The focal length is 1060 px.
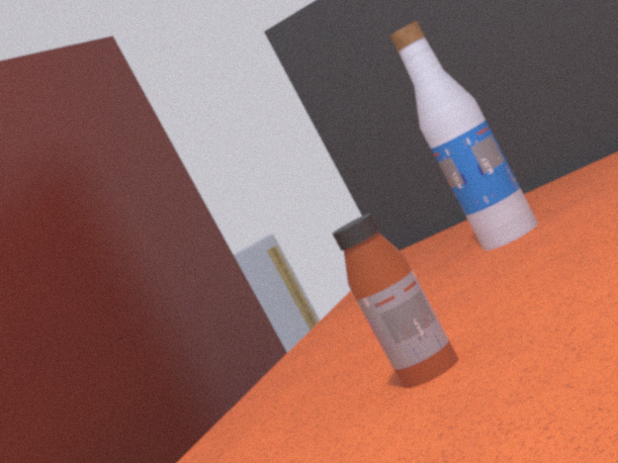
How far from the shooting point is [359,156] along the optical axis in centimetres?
135.9

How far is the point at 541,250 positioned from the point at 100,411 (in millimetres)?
493

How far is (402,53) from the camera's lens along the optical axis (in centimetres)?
103.3

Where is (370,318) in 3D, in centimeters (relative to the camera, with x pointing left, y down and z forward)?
(-4.2, 6.0, 71.9)

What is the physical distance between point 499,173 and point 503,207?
33mm

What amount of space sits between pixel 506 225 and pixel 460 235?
192 mm

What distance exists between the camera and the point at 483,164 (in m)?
1.020

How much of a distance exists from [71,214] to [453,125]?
0.454 meters

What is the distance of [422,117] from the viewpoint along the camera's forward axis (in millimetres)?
1035

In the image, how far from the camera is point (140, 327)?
121.9cm

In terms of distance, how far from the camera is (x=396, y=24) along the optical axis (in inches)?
50.90

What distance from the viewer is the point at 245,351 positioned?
1377 mm

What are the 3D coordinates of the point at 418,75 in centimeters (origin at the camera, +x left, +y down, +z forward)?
(-10.6, -15.1, 102.9)

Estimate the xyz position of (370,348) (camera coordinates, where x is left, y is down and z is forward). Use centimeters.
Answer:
(-5.3, 10.0, 89.9)

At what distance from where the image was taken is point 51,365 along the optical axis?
1077 mm

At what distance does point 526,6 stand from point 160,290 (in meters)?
0.546

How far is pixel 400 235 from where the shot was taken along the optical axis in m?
1.369
